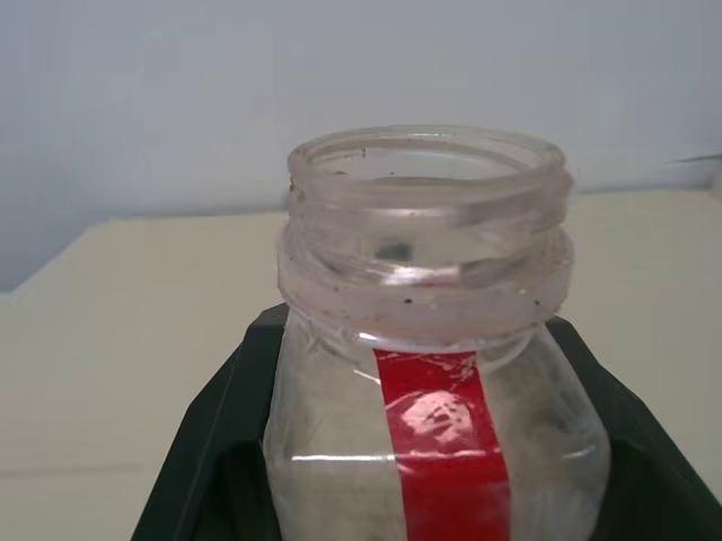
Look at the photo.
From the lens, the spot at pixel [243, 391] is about 6.5cm away.
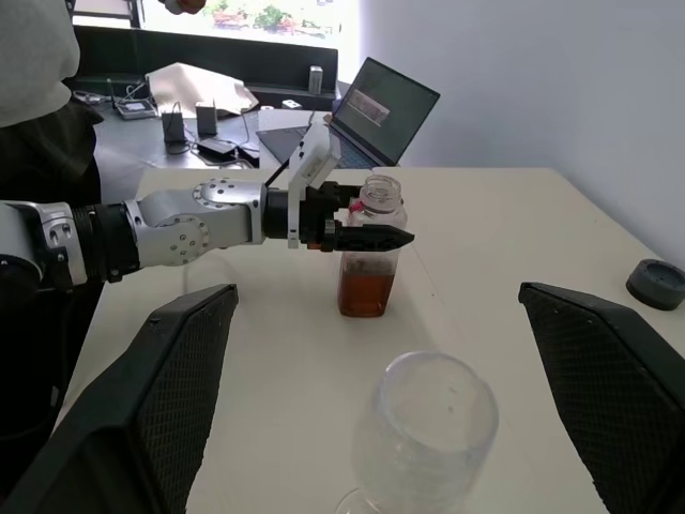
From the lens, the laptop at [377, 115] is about 114.6cm away.
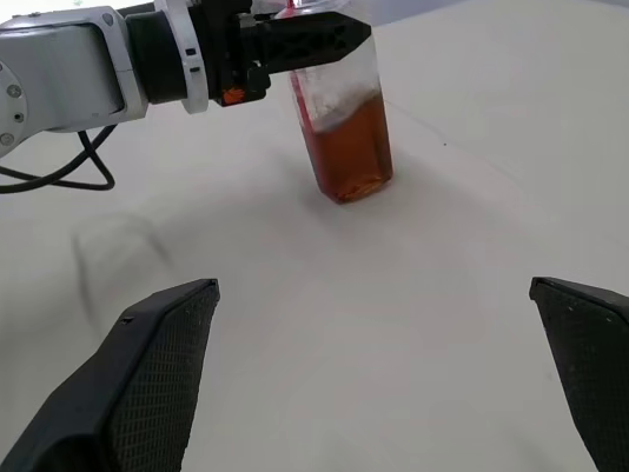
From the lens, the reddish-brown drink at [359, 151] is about 32.8cm away.
